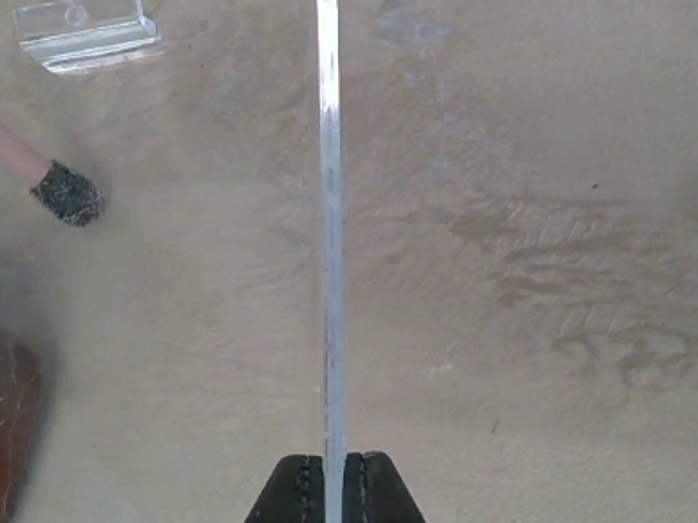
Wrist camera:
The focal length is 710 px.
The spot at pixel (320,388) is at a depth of 248 mm.
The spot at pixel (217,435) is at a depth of 254 mm.
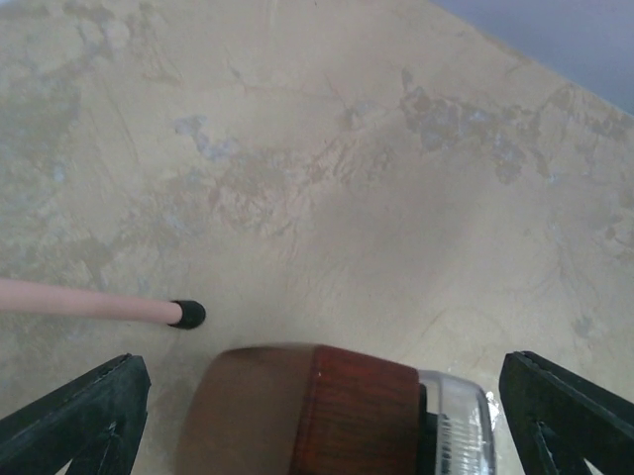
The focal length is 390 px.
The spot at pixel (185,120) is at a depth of 350 mm.
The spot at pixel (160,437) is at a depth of 236 mm.
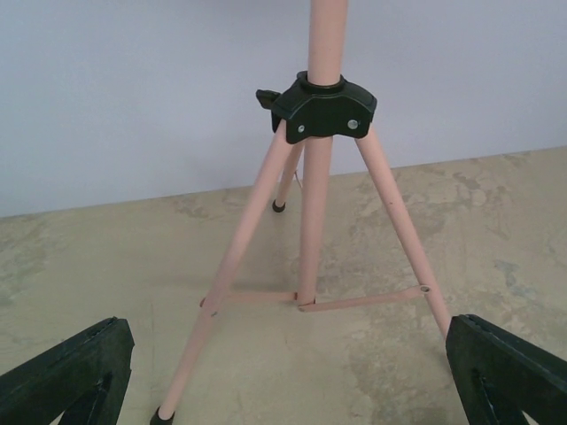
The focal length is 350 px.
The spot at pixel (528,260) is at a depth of 464 mm.
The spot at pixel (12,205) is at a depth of 511 mm.
